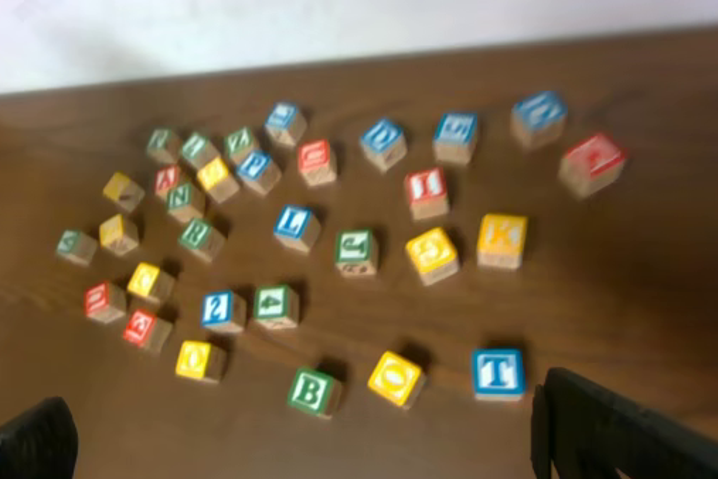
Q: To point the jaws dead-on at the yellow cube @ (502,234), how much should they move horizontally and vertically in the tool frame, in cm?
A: To center the yellow cube @ (502,234) on the tool axis, the gripper moves 15.7 centimeters to the right and 6.0 centimeters down.
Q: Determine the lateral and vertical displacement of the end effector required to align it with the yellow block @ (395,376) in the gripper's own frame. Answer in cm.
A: Move 7.5 centimeters to the right and 14.9 centimeters down.
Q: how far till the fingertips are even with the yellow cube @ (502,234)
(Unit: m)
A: The yellow cube @ (502,234): 0.250 meters.
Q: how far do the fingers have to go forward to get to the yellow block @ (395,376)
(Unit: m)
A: 0.196 meters more.
